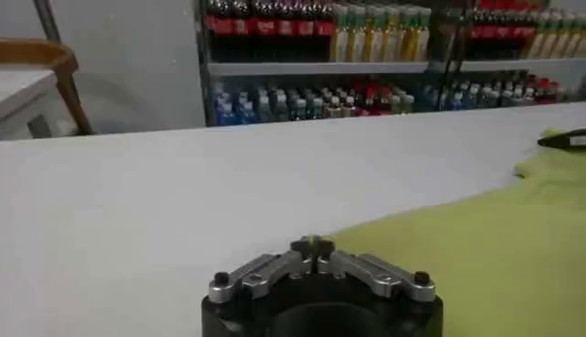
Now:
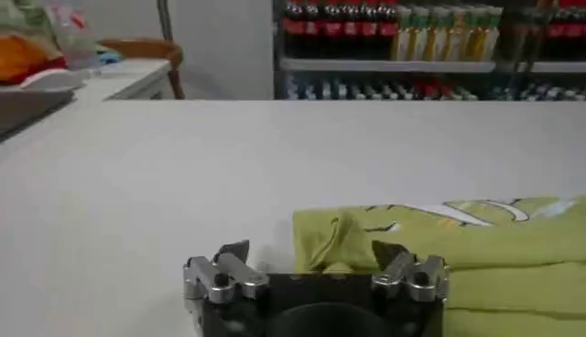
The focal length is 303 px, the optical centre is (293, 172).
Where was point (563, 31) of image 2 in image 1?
[479, 33]
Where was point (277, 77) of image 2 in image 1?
[205, 83]
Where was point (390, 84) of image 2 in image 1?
[329, 87]
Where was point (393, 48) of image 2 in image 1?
[331, 50]
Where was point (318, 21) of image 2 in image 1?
[248, 19]
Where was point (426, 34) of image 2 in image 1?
[363, 34]
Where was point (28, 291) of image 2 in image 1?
out of view
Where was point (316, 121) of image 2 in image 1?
[291, 156]
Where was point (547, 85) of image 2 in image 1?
[468, 82]
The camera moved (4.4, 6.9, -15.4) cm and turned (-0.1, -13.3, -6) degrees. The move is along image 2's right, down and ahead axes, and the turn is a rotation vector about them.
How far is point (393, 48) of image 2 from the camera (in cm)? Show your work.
Same point in image 1: (331, 50)
Lens distortion: small
Corrected for the turn = (331, 50) rotated by (0.1, 13.3, 6) degrees = (420, 50)
Disparity in x = 420 - 393 = 27 px
Pixels from centre = 420 - 293 = 127 px
Depth = (focal length * move right - pixels from centre * move ahead) / disparity = (303 * 4.4 - 127 * (-15.4)) / 27 = (1333.2 - (-1955.8)) / 27 = 3289 / 27 = 121.8 cm
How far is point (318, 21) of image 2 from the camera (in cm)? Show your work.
Same point in image 1: (248, 19)
Lens distortion: small
Corrected for the turn = (248, 19) rotated by (0.1, 13.3, 6) degrees = (335, 18)
Disparity in x = 335 - 318 = 17 px
Pixels from centre = 335 - 293 = 42 px
Depth = (focal length * move right - pixels from centre * move ahead) / disparity = (303 * 4.4 - 42 * (-15.4)) / 17 = (1333.2 - (-646.8)) / 17 = 1980 / 17 = 116.5 cm
